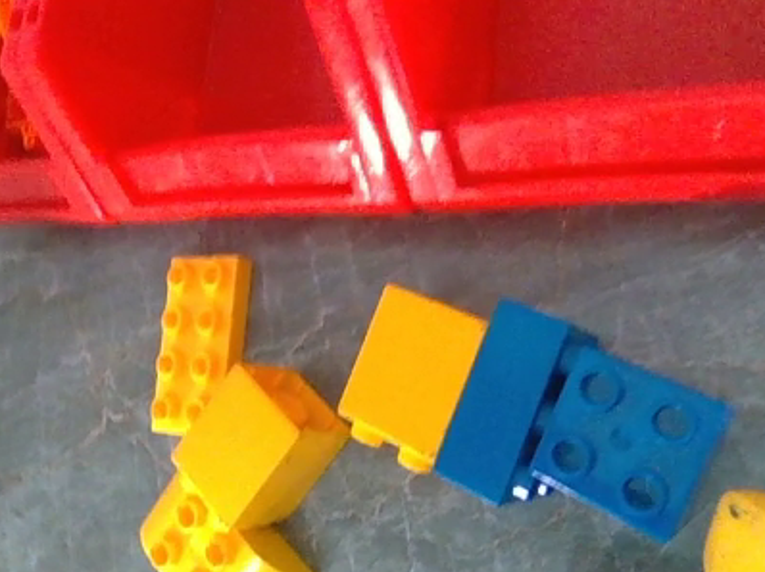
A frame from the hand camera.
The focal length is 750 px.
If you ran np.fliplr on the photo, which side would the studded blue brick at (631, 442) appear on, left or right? left
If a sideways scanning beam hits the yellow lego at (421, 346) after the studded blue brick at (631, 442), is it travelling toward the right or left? left
